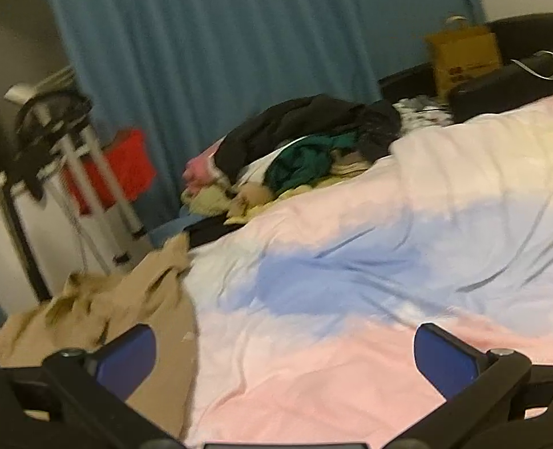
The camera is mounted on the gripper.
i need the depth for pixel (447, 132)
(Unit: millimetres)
654
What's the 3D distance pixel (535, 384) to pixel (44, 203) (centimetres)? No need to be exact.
189
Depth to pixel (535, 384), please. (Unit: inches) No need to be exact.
3
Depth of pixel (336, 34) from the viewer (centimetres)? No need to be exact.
158
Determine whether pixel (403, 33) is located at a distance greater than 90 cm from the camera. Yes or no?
Yes.
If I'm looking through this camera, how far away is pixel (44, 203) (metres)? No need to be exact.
1.64
